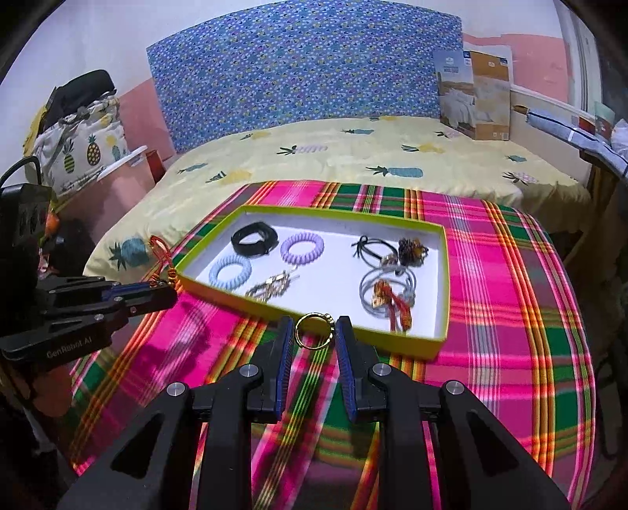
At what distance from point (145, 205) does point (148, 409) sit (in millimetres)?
873

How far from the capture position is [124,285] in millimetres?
144

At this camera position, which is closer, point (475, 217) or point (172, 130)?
point (475, 217)

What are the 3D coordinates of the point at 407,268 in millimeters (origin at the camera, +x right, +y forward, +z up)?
(99, 240, -5)

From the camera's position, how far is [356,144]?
0.88 m

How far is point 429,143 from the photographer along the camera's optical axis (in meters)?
0.86

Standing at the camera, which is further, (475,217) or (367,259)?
(475,217)

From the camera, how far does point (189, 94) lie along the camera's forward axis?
3.419ft

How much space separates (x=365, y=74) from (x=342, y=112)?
0.956ft

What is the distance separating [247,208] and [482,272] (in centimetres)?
32.7

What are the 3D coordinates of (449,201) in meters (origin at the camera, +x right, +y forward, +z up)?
(0.223, 0.339, 0.100)

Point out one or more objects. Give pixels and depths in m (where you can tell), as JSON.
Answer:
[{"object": "box", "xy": [475, 94], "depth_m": 0.782}, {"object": "pineapple sheet", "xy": [353, 157], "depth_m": 0.757}, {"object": "gold ring", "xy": [313, 332]}, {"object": "tray", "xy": [393, 341], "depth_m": 0.166}]

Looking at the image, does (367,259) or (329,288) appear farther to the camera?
(367,259)

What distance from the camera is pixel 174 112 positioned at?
109.5 cm

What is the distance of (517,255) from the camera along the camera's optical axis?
0.23 meters

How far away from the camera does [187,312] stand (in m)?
0.24

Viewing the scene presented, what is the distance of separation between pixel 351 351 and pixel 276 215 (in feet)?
0.88

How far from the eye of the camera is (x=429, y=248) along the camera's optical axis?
26.4cm
